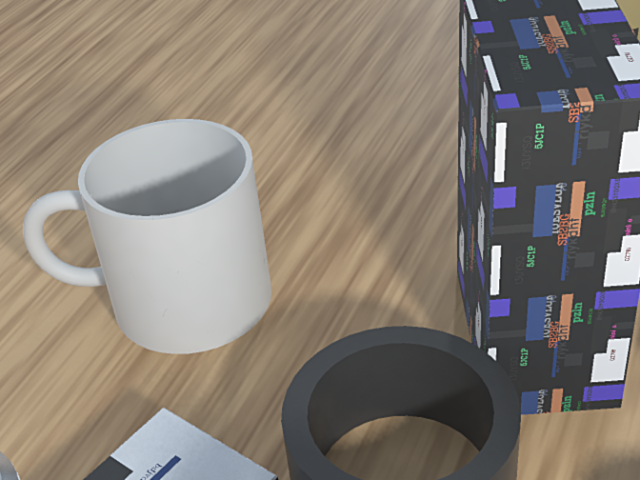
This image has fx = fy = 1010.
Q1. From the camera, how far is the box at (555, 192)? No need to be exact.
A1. About 38 centimetres

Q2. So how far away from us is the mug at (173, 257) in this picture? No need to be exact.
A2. About 47 centimetres

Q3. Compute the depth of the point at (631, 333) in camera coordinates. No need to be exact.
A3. About 43 centimetres

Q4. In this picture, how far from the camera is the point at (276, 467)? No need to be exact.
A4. About 45 centimetres

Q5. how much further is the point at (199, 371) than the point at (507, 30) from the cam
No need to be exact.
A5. About 10 centimetres

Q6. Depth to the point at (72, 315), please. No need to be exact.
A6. About 54 centimetres

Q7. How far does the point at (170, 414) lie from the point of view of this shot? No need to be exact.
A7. About 44 centimetres

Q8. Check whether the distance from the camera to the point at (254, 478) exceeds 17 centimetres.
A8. Yes

